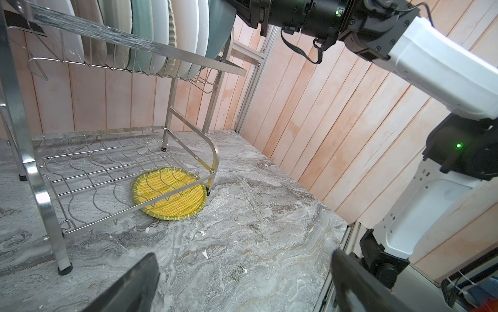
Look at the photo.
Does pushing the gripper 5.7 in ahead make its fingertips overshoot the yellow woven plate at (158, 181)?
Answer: No.
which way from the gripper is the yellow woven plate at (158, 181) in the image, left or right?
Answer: Left.
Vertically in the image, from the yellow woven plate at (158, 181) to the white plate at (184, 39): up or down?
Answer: Up.
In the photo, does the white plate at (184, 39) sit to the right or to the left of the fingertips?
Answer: Left.
